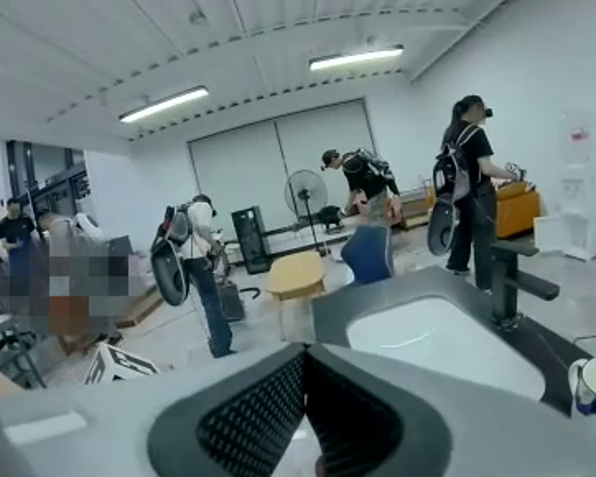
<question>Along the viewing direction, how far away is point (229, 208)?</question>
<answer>4.52 meters</answer>
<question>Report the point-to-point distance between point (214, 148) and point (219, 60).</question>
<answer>2.15 meters</answer>
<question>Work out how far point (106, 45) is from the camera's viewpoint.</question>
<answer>1.56 meters</answer>
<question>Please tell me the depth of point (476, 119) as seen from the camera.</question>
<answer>1.47 meters</answer>
